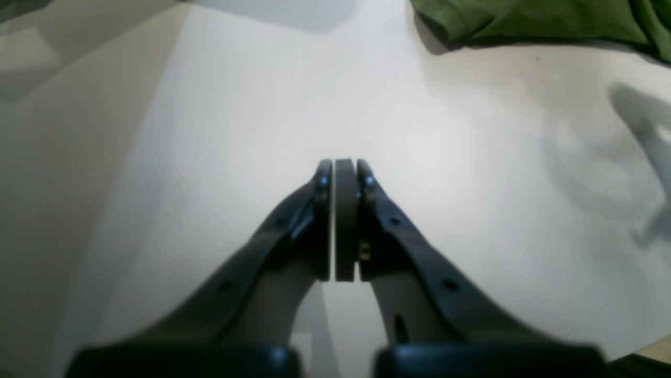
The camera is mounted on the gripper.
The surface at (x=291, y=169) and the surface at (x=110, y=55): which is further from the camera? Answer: Ranking the surface at (x=291, y=169) and the surface at (x=110, y=55) by depth, the farther comes out as the surface at (x=110, y=55).
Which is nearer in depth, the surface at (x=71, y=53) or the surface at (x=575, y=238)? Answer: Between the surface at (x=575, y=238) and the surface at (x=71, y=53), the nearer to the camera turns out to be the surface at (x=575, y=238).
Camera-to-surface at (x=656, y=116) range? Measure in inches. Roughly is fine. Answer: The camera sees the surface at (x=656, y=116) at a depth of 8 inches.
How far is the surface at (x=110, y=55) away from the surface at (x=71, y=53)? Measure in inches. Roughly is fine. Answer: The direct distance between the surface at (x=110, y=55) and the surface at (x=71, y=53) works out to 2 inches.
